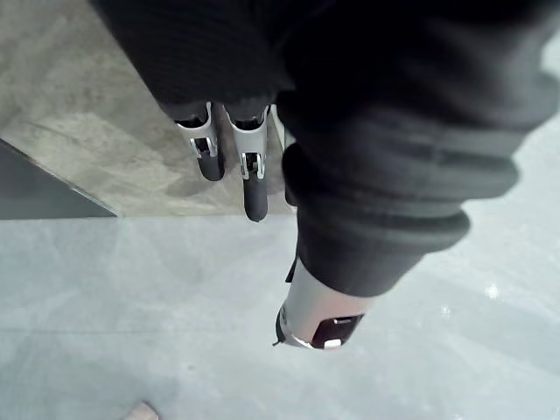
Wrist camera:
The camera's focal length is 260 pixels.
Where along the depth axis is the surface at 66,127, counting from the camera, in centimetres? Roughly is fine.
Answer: Its depth is about 12 centimetres.
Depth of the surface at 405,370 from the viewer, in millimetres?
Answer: Depth: 134 millimetres.
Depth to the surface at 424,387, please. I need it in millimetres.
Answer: 131 millimetres or so.
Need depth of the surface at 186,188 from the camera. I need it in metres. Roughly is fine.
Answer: It's roughly 0.15 metres from the lens.
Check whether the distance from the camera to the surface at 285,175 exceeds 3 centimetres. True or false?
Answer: True.
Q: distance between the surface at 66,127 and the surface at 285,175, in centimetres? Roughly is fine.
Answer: ~12 centimetres
